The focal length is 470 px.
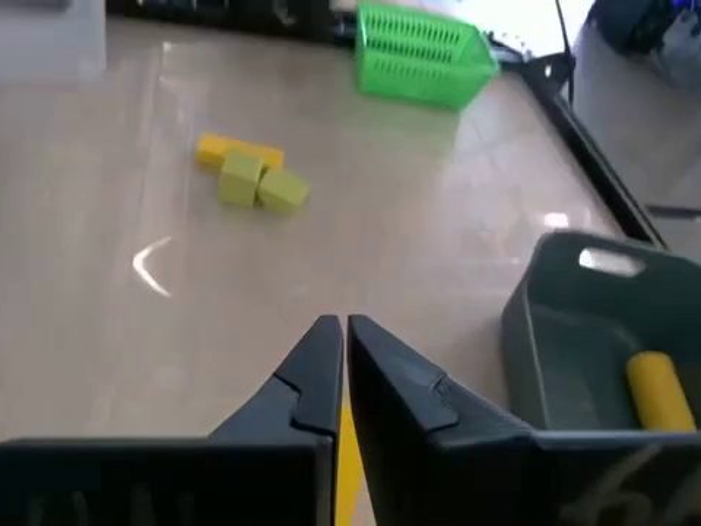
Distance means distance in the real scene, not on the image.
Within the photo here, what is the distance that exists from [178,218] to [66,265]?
8.5 cm

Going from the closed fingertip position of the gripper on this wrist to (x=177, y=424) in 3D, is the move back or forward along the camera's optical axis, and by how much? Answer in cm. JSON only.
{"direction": "forward", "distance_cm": 15.5}

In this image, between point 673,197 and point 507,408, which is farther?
point 673,197

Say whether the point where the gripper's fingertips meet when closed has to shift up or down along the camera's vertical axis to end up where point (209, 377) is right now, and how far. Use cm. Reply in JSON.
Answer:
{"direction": "down", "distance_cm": 5.3}

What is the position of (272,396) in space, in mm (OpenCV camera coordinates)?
(-11, 19, 67)

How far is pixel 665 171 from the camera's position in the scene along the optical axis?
2.294m

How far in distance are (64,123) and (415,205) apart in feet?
1.014

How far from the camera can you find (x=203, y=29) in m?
0.517

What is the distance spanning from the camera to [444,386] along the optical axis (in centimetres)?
7.3

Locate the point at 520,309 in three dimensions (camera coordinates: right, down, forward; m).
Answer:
(0.113, 0.031, 0.329)

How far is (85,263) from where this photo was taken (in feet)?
1.008

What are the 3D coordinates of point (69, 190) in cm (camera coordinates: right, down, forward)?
(-21.1, -5.4, 33.9)

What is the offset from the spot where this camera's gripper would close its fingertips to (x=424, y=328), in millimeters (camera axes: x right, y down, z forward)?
(52, 29, 242)

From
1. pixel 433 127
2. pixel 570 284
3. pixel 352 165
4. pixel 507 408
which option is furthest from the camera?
pixel 433 127

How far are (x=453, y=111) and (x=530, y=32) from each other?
0.246 m

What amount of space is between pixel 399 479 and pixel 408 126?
470mm

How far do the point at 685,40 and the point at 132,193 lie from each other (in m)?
3.823

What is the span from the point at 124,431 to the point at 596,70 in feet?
10.423

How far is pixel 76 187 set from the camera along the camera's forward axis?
0.343 meters

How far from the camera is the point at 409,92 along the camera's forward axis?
0.519 metres

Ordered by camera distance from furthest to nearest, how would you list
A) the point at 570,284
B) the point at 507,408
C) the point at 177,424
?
1. the point at 570,284
2. the point at 507,408
3. the point at 177,424

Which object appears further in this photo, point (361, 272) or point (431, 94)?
point (431, 94)

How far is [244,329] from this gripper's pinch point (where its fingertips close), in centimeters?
21.5

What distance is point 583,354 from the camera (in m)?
0.373

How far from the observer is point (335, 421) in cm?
6.2

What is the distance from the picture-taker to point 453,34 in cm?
57.6

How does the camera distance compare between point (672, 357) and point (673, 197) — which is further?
point (673, 197)
